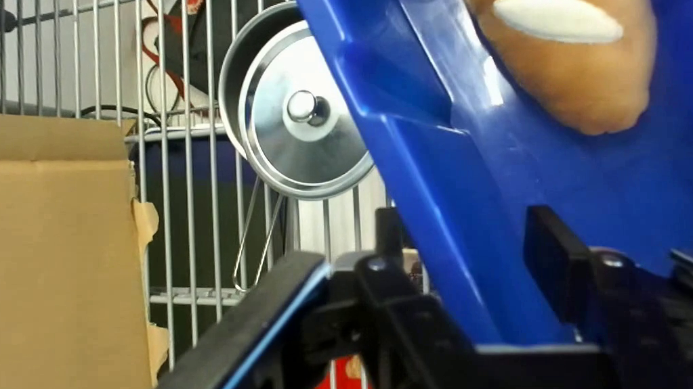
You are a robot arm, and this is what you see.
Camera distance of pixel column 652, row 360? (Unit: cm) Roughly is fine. Around 8 centimetres
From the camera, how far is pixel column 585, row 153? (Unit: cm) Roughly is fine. Around 22 centimetres
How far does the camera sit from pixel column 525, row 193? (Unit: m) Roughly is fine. Around 0.23 metres
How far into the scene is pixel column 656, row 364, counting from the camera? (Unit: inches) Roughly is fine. Around 3 inches
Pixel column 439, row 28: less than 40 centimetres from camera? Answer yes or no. Yes
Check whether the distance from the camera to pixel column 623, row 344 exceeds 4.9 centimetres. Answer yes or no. Yes
